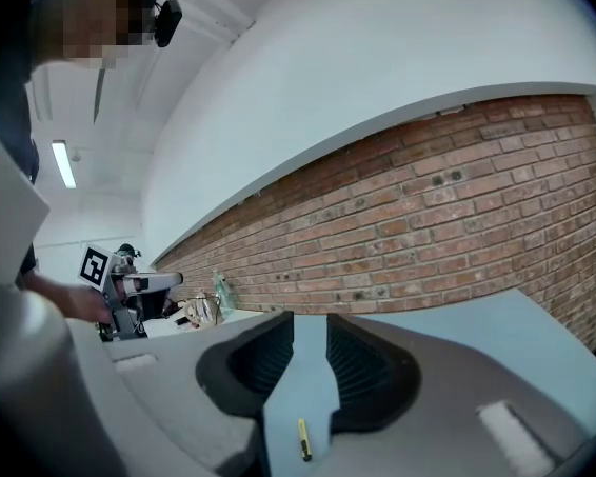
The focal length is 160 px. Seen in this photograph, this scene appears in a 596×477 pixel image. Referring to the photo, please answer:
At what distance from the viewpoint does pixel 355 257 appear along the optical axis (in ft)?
1.971

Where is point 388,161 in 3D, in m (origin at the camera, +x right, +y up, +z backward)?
(0.321, 0.279, -0.494)

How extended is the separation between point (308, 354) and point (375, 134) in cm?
83.0

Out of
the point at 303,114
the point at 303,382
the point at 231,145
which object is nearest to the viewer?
the point at 303,382

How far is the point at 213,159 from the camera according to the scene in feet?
2.777

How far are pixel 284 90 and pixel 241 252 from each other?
88.3 cm

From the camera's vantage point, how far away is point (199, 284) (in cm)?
142.2

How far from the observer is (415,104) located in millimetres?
315

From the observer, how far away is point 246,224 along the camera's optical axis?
922 millimetres

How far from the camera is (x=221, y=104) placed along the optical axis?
787 mm

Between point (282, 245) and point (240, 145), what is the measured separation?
535 mm

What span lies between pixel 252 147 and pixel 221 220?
1.937 ft

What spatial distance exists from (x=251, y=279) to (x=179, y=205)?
3.058 feet

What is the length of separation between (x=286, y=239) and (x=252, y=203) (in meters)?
0.305

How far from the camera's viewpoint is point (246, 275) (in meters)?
0.975

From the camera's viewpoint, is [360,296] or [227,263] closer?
[360,296]

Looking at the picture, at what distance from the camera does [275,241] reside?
32.07 inches

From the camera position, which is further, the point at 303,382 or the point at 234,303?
the point at 234,303

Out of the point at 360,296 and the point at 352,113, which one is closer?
the point at 352,113

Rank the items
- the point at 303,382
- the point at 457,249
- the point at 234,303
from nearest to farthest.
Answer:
the point at 303,382, the point at 457,249, the point at 234,303

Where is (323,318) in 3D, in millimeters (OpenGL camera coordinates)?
(113, -364, -677)

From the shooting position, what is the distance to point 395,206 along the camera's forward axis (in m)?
0.503

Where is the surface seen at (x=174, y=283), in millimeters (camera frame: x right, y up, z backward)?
(-234, -85, -260)
